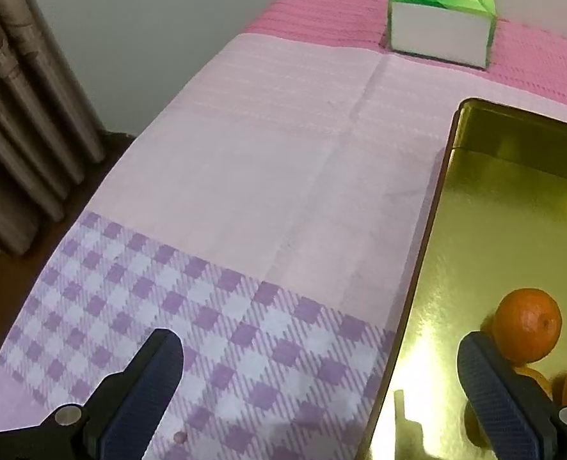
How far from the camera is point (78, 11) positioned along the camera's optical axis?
2.117ft

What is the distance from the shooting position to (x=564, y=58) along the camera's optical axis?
30.7 cm

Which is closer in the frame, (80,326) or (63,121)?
(80,326)

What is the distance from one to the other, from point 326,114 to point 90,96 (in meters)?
0.860

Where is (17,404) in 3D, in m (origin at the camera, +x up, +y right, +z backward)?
(-0.115, -0.180, -0.199)

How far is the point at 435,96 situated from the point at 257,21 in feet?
0.745

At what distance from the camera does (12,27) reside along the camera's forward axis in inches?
25.55

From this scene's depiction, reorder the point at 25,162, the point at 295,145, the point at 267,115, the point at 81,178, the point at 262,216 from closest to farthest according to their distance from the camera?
the point at 262,216 → the point at 295,145 → the point at 267,115 → the point at 25,162 → the point at 81,178

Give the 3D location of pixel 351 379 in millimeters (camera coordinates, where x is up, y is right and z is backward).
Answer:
(-76, 33, -186)

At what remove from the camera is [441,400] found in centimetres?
17.1

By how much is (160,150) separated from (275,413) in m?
0.215

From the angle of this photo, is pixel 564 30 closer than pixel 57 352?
No

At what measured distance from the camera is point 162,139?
305 millimetres

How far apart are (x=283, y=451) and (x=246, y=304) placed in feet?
0.272

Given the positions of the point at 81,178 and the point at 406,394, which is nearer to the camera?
the point at 406,394

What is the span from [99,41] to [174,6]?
0.261 metres

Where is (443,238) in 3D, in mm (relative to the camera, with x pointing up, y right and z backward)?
(-5, 94, -219)

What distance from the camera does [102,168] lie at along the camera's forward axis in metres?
1.032

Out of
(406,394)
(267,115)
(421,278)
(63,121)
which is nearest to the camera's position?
(406,394)

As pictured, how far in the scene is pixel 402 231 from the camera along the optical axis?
22.7 cm

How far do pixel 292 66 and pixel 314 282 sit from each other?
0.215 metres

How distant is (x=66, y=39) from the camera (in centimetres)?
74.5

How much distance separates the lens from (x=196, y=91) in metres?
0.337
